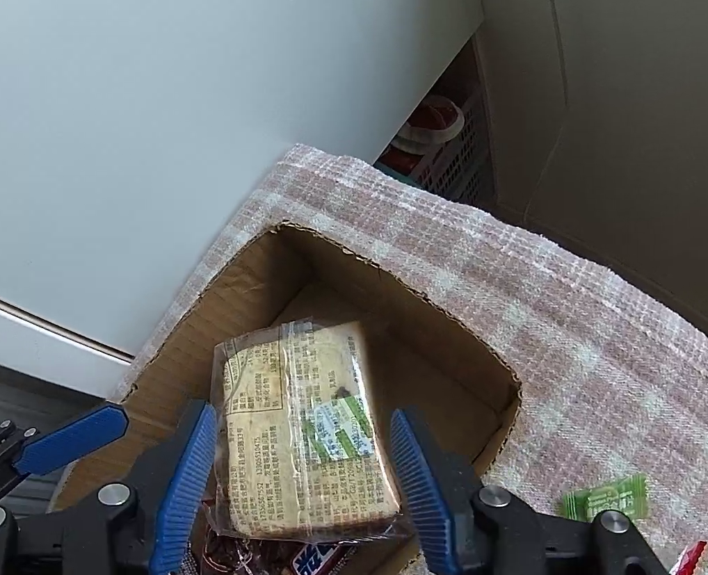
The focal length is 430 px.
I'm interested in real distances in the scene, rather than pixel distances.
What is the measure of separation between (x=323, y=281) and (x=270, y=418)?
0.108m

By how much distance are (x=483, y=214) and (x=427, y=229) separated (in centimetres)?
3.8

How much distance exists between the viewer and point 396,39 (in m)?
0.406

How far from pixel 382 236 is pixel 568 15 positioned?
0.414 meters

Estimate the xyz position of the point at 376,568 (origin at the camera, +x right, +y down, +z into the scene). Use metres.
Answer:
(0.017, 0.148, 0.193)

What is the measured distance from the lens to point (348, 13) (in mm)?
340

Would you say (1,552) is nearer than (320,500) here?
Yes

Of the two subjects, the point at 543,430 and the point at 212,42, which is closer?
the point at 543,430

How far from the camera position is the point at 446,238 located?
0.863 feet

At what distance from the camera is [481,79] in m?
0.631

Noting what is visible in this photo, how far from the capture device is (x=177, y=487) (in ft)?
0.241

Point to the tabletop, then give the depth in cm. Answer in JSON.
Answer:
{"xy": [645, 366], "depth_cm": 19.5}

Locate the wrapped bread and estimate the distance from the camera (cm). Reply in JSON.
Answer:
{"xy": [307, 429], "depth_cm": 18.6}

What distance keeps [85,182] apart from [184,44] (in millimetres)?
117

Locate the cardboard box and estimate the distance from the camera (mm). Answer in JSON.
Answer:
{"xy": [436, 311], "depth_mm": 182}

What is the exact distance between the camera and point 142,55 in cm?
22.5

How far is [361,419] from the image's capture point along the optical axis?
18.9cm

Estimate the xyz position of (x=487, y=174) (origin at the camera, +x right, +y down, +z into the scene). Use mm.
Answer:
(282, -236, 847)

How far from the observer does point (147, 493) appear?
70mm

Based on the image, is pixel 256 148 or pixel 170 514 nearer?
pixel 170 514
